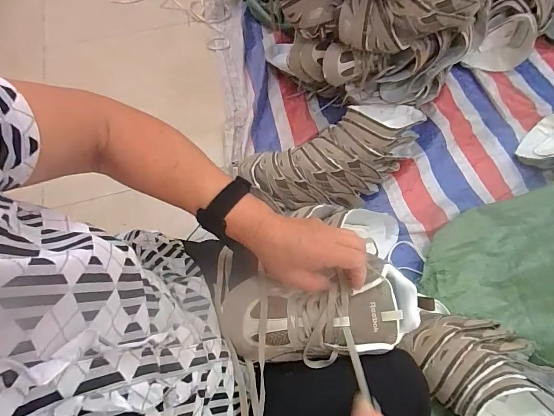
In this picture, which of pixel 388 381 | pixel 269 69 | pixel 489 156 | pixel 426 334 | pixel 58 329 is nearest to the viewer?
pixel 58 329

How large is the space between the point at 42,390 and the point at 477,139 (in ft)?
3.662

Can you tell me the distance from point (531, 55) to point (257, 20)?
94.1 cm

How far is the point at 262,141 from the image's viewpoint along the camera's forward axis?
1.030 metres

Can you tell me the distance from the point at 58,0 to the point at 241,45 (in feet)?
2.424

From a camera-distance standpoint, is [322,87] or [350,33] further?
[322,87]

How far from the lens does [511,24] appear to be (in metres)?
0.996

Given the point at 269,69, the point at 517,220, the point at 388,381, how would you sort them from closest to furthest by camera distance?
the point at 388,381
the point at 517,220
the point at 269,69

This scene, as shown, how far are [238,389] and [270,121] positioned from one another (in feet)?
2.581

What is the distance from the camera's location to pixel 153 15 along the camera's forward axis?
4.206 ft

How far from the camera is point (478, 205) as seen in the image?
83.8 centimetres

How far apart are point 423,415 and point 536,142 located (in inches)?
36.23

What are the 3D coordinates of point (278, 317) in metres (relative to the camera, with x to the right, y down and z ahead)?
(0.004, 0.128, 0.395)

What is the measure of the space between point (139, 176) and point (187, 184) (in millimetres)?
47

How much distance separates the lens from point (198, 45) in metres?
1.207

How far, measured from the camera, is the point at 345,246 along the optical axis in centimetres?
36.7

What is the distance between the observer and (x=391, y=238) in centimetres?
84.2

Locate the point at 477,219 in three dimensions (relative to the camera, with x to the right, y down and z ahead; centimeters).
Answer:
(51.2, 2.8, 81.0)

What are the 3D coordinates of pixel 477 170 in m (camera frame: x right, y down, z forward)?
(0.574, -0.107, 0.907)

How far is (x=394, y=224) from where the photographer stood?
843 millimetres

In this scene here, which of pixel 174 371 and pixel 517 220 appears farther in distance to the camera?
pixel 517 220

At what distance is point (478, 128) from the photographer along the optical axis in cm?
98.0

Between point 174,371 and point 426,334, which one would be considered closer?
point 174,371
